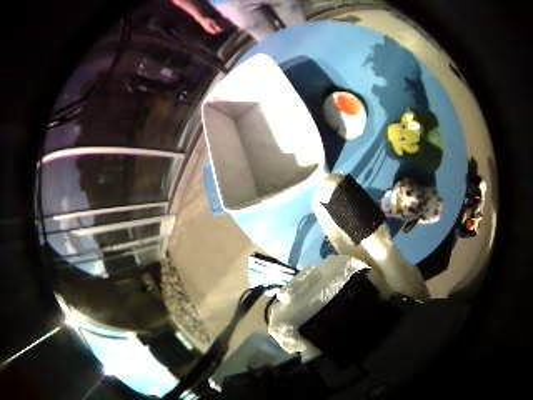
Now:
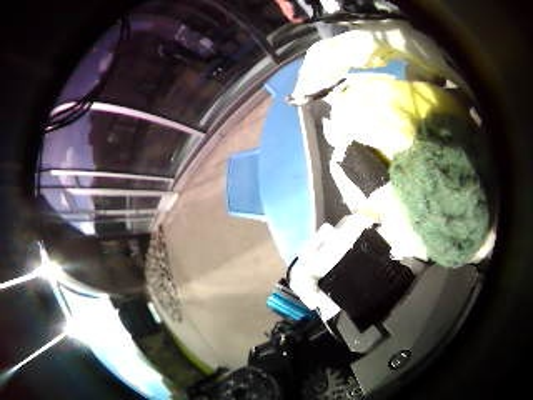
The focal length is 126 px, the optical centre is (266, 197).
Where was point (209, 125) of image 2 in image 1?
[186, 145]
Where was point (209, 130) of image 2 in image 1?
[187, 150]
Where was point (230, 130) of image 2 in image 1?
[204, 145]
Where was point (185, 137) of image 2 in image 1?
[169, 161]
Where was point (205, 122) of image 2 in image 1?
[182, 143]
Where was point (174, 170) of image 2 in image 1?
[166, 194]
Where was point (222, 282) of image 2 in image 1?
[232, 288]
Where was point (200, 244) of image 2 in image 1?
[204, 256]
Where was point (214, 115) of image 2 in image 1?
[188, 135]
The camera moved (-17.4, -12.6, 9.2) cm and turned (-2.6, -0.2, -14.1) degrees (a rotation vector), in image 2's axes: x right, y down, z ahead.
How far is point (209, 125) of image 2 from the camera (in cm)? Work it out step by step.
Match in image 1: (186, 145)
Lens distortion: too large to triangulate
Depth by eye ≈ 136.9 cm
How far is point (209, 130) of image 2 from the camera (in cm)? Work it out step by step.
Match in image 1: (187, 150)
Lens distortion: too large to triangulate
Depth by eye ≈ 138.5 cm
